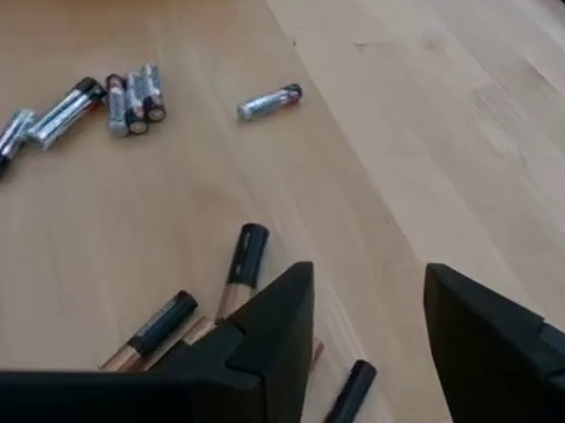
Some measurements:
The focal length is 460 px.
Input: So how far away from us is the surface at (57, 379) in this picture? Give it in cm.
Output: Its depth is about 3.8 cm.
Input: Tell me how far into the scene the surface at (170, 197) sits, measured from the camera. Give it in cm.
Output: Roughly 23.5 cm.
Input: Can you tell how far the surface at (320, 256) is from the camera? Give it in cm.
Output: Its depth is about 22.2 cm.
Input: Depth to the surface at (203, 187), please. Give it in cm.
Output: Looks like 24.0 cm.
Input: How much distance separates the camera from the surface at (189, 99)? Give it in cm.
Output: Close to 27.9 cm.
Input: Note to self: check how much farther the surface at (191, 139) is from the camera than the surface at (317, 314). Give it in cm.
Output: About 5.6 cm.
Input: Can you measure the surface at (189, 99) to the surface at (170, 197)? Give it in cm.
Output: Roughly 7.4 cm.
